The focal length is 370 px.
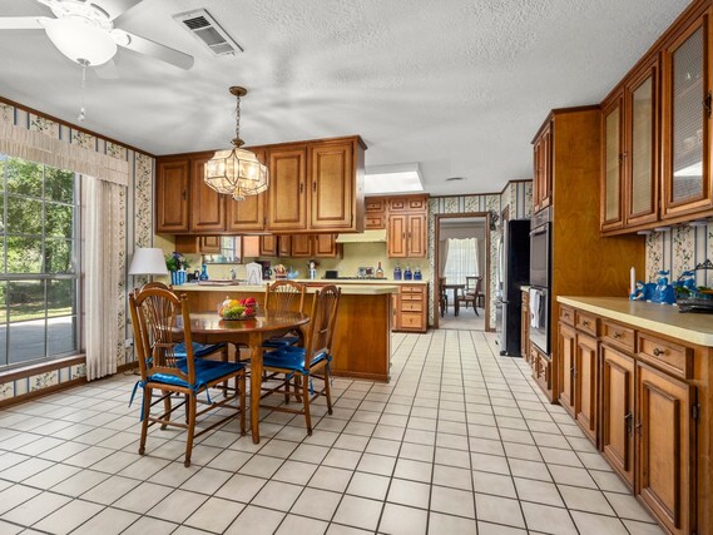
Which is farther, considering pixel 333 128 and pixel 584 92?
pixel 333 128

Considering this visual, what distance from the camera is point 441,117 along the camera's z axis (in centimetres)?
331

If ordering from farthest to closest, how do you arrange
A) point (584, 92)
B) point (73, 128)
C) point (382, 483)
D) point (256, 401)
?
1. point (73, 128)
2. point (584, 92)
3. point (256, 401)
4. point (382, 483)

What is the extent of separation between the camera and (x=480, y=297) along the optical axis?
31.6 feet

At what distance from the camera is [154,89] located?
9.01ft

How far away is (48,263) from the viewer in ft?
11.0

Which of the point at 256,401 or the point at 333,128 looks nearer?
the point at 256,401

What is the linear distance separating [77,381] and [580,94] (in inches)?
199

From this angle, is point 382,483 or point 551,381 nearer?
point 382,483

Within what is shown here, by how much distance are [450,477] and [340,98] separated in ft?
8.92

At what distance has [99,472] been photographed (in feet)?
6.45

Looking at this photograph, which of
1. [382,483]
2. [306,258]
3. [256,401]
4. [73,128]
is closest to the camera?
[382,483]

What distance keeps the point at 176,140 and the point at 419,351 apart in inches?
154

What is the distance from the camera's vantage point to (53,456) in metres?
2.13

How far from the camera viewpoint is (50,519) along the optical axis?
1.60 m

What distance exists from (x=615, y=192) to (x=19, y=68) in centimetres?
427

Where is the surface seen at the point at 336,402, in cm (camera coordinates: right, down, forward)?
(-17, 114, 308)

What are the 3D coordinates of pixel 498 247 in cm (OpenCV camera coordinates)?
(222, -31, 585)

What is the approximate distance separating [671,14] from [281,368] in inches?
119

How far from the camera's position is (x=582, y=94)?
2860 mm

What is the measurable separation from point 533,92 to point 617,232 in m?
1.21

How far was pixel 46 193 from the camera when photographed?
132 inches

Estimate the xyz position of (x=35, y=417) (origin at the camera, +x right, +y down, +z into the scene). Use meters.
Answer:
(-2.42, 1.13, 2.69)
